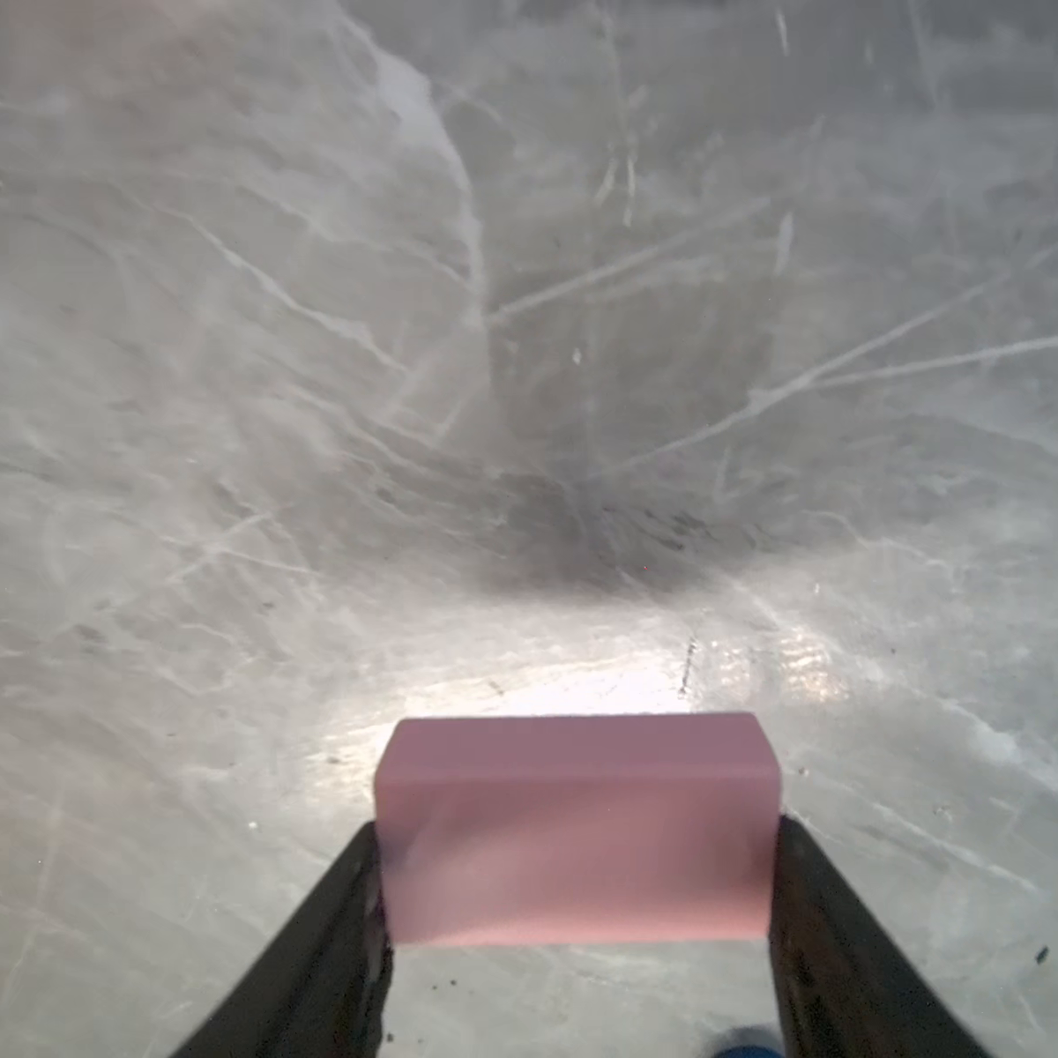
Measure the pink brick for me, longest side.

0.059 metres

